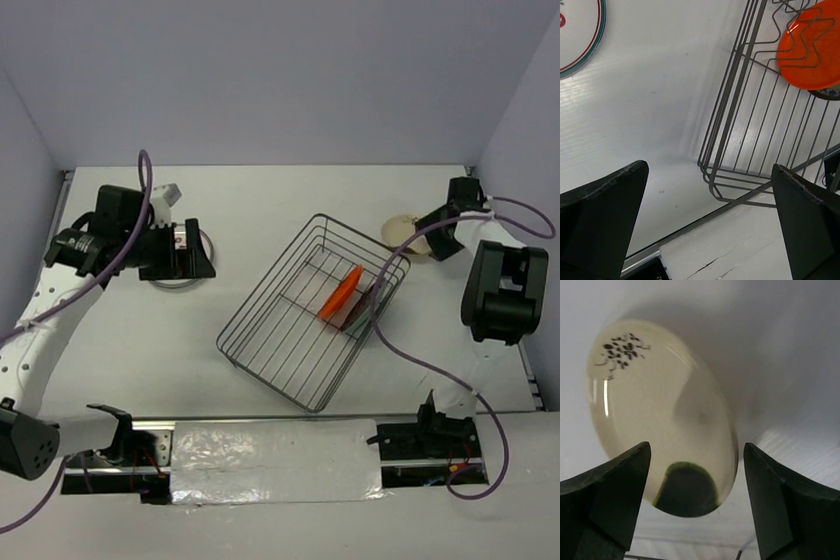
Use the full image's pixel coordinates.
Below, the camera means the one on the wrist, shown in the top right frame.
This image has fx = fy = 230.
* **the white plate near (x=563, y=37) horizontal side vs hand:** left
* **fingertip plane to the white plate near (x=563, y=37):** 7.0 in
